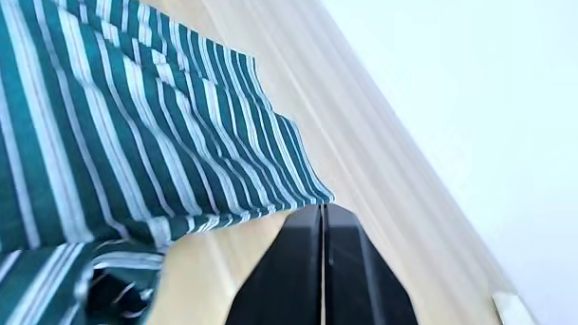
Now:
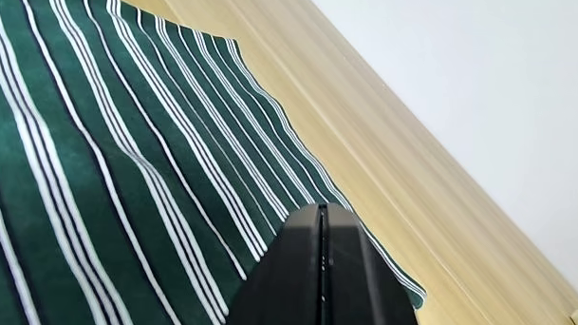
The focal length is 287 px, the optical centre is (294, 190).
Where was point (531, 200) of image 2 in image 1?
[473, 203]
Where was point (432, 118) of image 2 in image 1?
[405, 125]
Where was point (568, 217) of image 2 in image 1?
[501, 219]
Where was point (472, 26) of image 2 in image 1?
[445, 53]
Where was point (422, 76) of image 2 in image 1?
[402, 89]
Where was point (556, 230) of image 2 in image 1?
[490, 229]
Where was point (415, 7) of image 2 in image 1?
[403, 31]
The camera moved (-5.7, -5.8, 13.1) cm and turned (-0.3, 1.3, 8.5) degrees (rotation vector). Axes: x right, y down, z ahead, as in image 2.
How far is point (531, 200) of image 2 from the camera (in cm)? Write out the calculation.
Match in image 1: (473, 203)
Lens distortion: small
Without the rotation = (473, 203) rotated by (0.3, -1.3, -8.5) degrees = (464, 176)
Disparity in x = 464 - 531 = -67 px
Pixels from centre = 464 - 294 = 170 px
Depth = (focal length × move right - pixels from centre × move ahead) / disparity = (287 × (-5.7) - 170 × 13.1) / (-67) = (-1635.9 - 2227) / (-67) = -3862.9 / (-67) = 57.7 cm
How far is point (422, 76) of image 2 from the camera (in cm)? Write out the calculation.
Match in image 1: (402, 89)
Lens distortion: small
Without the rotation = (402, 89) rotated by (0.3, -1.3, -8.5) degrees = (379, 74)
Disparity in x = 379 - 422 = -43 px
Pixels from centre = 379 - 294 = 85 px
Depth = (focal length × move right - pixels from centre × move ahead) / disparity = (287 × (-5.7) - 85 × 13.1) / (-43) = (-1635.9 - 1113.5) / (-43) = -2749.4 / (-43) = 63.9 cm
